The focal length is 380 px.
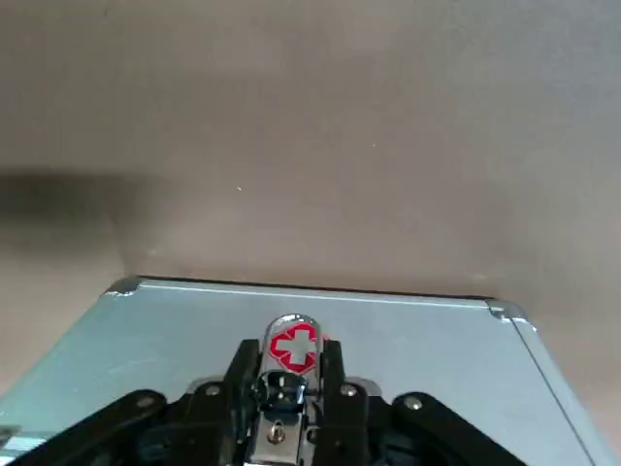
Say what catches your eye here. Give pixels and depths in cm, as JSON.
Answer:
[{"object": "red-cross latch", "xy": [292, 348], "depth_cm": 15.5}]

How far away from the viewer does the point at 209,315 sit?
208 mm

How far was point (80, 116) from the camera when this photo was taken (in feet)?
0.666

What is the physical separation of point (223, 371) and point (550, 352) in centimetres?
20.5

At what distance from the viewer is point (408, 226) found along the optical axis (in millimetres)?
211

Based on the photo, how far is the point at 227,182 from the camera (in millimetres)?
211

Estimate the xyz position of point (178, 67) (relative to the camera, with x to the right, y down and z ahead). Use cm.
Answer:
(-6.7, -8.5, 18.5)

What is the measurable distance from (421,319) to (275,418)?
0.115 meters

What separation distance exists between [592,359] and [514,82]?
18.5cm

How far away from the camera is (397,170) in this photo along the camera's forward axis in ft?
0.645

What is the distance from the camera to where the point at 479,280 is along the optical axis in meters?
0.221

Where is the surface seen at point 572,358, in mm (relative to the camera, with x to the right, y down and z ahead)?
(168, 77, 240)

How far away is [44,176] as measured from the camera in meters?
0.222

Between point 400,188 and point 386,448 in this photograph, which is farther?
point 400,188

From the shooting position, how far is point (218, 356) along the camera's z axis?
180 millimetres

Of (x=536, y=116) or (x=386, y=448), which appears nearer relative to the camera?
(x=386, y=448)

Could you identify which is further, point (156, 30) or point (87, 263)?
point (87, 263)

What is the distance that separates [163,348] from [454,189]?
0.168m
